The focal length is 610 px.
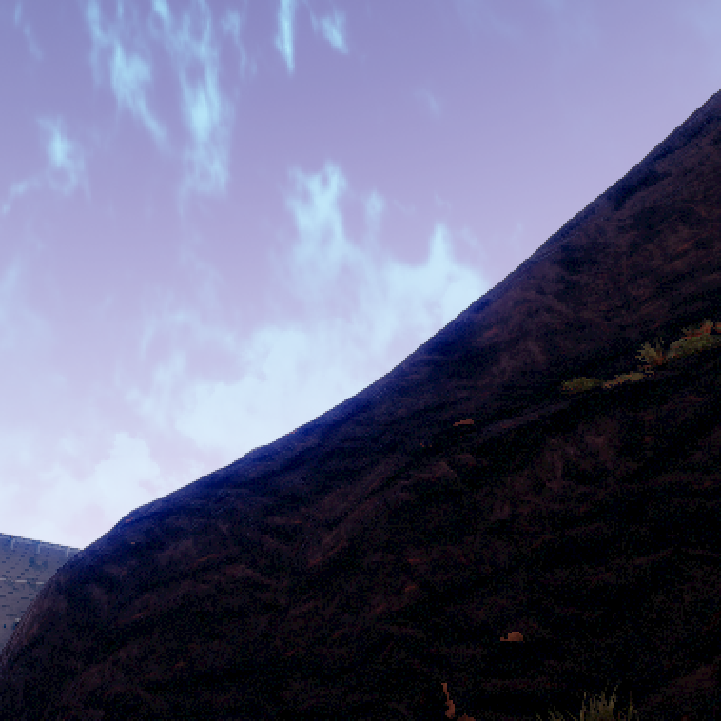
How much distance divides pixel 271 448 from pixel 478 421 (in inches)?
193

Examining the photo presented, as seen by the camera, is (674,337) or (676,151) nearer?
(674,337)

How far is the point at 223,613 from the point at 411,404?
5.00 metres

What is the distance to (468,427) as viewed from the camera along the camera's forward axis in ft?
30.4

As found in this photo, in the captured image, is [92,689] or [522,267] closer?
[92,689]

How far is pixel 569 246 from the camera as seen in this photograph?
12.8 metres

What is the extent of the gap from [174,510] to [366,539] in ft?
15.4

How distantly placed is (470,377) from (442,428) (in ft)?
6.03

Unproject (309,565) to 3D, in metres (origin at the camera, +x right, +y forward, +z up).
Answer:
(-0.70, 8.02, -2.84)

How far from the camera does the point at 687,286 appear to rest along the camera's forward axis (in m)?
10.6

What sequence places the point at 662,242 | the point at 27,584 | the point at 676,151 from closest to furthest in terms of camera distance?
the point at 662,242, the point at 676,151, the point at 27,584

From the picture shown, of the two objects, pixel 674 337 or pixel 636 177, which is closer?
pixel 674 337

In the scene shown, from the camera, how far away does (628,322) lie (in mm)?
10808

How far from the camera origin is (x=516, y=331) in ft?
39.0

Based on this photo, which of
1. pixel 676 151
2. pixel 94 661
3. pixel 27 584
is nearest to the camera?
pixel 94 661

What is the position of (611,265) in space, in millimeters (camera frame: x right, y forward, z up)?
(4850, 12014, 1741)

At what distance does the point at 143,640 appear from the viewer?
7.80 meters

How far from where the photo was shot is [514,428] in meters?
7.98

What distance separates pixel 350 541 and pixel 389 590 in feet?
3.91

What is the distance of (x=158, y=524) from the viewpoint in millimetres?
10601

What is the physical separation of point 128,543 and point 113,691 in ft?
11.6

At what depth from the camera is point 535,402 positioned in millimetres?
9554

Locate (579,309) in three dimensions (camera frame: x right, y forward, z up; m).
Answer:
(4.14, 11.66, 0.88)
